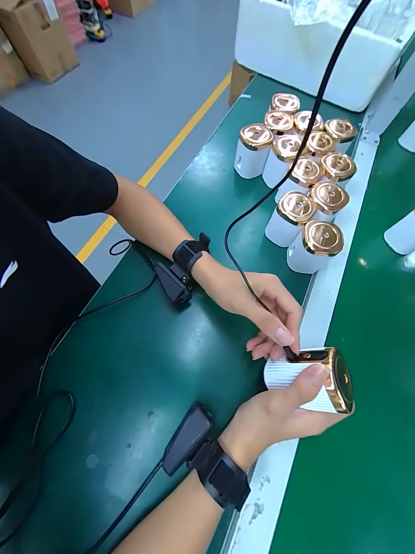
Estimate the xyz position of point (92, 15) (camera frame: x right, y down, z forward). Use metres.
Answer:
(-0.955, -2.170, 1.799)

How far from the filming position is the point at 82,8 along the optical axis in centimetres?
174.9

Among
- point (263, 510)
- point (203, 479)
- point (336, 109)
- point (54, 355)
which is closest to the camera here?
point (203, 479)

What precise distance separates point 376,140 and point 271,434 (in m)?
0.627

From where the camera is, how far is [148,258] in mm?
361

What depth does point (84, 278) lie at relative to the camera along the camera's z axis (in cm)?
33.4

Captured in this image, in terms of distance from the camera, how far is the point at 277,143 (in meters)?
0.381

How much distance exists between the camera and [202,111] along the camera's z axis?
1.692m

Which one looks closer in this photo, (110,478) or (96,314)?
(110,478)

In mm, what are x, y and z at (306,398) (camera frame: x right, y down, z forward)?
(91, 112, 199)

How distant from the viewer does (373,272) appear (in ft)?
2.122

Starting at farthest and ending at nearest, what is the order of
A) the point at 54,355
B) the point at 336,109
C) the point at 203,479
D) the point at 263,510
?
1. the point at 336,109
2. the point at 54,355
3. the point at 263,510
4. the point at 203,479

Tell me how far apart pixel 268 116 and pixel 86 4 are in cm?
254.0

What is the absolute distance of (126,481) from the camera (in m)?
0.255

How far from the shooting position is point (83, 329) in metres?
0.327

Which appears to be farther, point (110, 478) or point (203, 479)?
point (110, 478)

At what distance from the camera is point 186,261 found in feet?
0.958

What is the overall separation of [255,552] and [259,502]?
4.0cm

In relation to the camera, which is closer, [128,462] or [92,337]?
[128,462]

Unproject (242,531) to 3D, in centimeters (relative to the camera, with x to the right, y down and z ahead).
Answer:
(3.8, 27.5, 23.4)

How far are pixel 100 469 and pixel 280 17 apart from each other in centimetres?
91.7

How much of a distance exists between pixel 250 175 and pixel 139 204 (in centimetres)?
23.6

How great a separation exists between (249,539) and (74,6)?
3.037 m
